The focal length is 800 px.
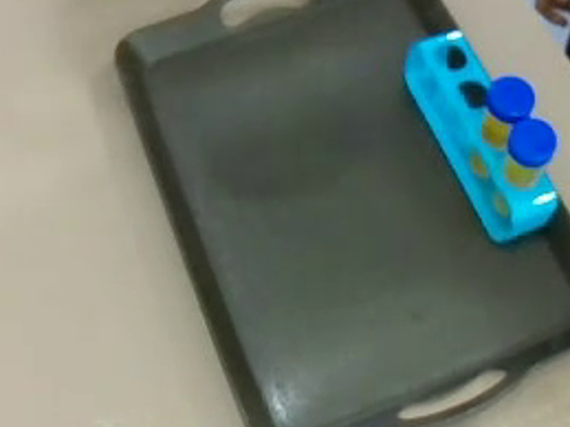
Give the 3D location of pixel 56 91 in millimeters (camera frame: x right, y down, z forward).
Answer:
(-204, -108, 686)

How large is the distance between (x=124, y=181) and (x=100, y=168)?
25 millimetres

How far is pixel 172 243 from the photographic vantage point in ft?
2.037

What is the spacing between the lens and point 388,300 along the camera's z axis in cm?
59.0

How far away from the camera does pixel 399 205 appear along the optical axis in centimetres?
62.3

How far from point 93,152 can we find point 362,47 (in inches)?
9.81

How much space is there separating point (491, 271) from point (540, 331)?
2.34 inches

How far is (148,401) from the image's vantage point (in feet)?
1.863

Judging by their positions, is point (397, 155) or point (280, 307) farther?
point (397, 155)

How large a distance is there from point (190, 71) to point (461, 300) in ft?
0.990

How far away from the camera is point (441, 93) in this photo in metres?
0.609

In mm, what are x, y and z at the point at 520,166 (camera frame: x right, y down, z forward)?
(165, -34, 546)

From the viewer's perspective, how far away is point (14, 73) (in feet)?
2.285

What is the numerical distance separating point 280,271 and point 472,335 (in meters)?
0.151

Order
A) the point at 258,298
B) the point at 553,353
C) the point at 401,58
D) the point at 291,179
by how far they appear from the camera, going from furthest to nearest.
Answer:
the point at 401,58 → the point at 291,179 → the point at 258,298 → the point at 553,353

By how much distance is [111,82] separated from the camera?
68.8 centimetres

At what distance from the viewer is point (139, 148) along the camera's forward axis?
0.659 meters

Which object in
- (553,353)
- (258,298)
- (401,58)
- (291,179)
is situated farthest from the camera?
(401,58)

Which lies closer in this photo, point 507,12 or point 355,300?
point 355,300

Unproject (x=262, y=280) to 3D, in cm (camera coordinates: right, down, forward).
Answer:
(-1.7, 5.0, 60.0)

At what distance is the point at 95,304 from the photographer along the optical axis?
60.0 cm

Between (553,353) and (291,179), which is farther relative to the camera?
(291,179)

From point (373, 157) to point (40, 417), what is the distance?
330mm
